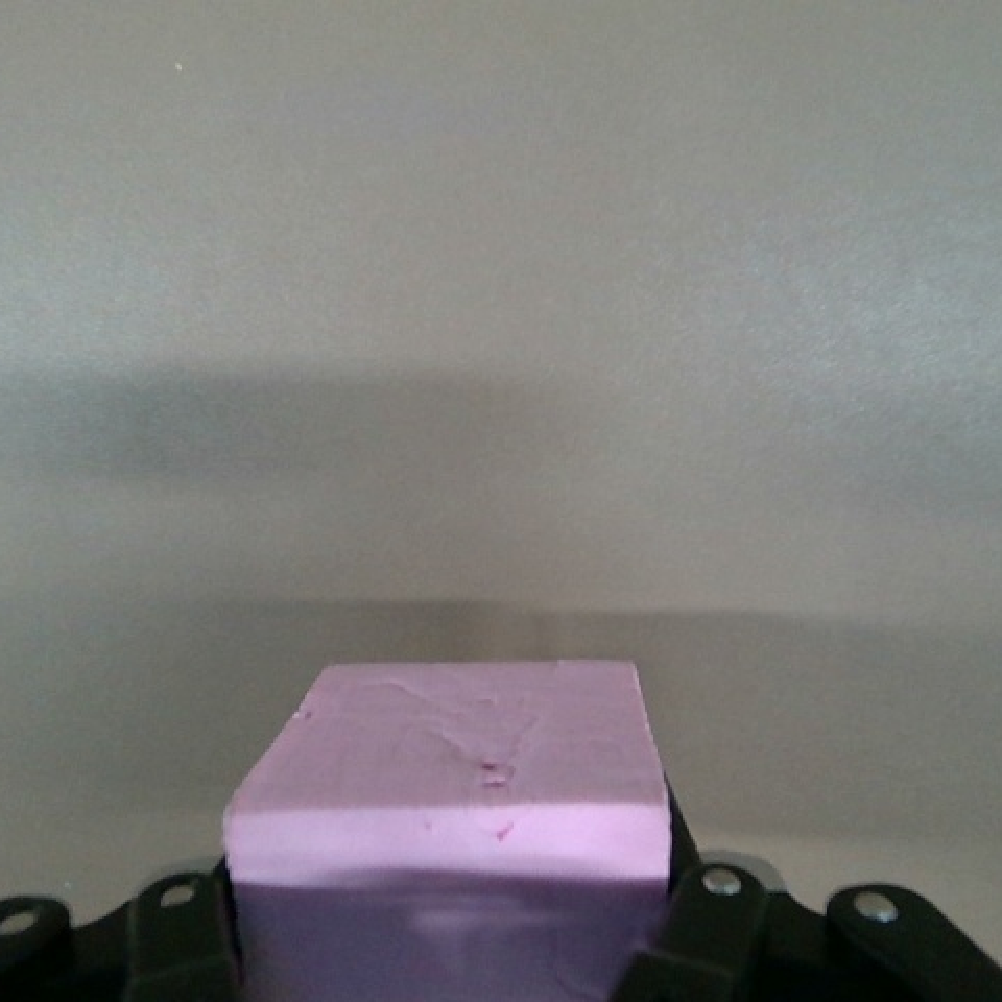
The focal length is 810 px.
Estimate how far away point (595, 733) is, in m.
0.128
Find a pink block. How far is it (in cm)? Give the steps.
Location: (451, 829)
Endpoints: (226, 831), (669, 831)
Size in pixels = 669 - 226 = 443 px
True size ≈ 6.0 cm
Distance from the camera = focal length · true size / size in pixels = 810 · 6.0 / 443 = 11.0 cm
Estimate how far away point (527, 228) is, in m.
0.213
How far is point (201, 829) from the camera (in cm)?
24.8
